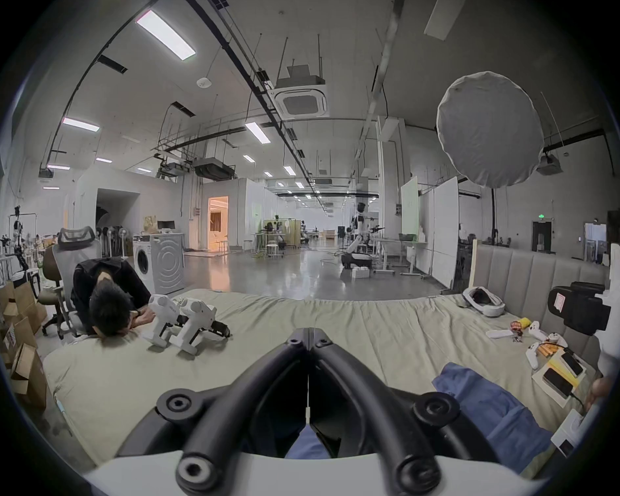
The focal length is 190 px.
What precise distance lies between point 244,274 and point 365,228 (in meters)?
2.873

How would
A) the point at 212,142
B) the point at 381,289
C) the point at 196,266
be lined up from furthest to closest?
the point at 212,142, the point at 196,266, the point at 381,289

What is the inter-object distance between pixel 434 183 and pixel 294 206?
5601mm

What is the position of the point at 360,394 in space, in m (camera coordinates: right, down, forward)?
(0.018, 0.053, 0.052)

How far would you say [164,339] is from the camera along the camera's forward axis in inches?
19.14

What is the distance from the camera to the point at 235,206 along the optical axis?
22.109 ft

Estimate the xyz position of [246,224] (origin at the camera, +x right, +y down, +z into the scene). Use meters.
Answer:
(-2.421, -0.907, 6.783)

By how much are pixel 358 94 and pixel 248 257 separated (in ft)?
19.528

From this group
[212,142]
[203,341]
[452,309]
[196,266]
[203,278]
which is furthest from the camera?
[212,142]

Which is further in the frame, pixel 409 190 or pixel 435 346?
pixel 409 190

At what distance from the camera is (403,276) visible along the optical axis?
355.6 cm

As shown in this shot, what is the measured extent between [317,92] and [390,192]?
4.017 m

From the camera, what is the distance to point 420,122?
4.691m

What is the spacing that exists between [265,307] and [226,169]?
692.4cm

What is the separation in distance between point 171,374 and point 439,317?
1097 mm

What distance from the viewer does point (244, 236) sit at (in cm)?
676.2

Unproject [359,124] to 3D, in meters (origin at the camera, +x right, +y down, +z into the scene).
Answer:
(1.706, -4.272, 5.416)

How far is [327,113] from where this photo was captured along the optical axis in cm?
309.0

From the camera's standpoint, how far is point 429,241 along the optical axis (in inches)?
129.02

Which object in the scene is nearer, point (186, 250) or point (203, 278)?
point (203, 278)

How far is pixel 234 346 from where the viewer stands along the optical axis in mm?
557

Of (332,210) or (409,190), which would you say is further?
(332,210)

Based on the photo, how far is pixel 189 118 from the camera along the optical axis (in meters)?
4.249
